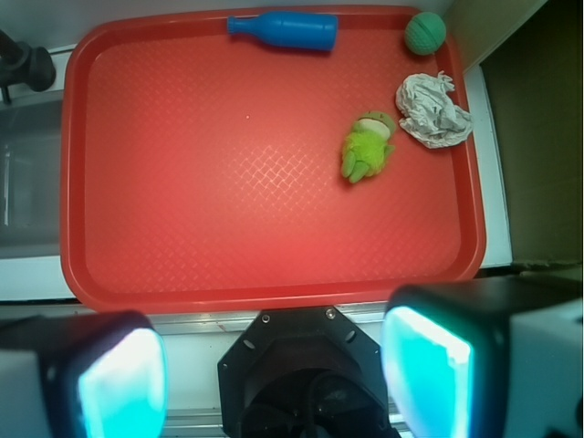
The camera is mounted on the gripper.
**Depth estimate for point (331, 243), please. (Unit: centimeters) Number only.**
29.5

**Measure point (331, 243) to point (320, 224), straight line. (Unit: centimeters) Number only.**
2.2

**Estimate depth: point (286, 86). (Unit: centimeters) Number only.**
31.3

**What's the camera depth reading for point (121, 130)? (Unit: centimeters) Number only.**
30.7

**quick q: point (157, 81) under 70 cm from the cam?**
yes

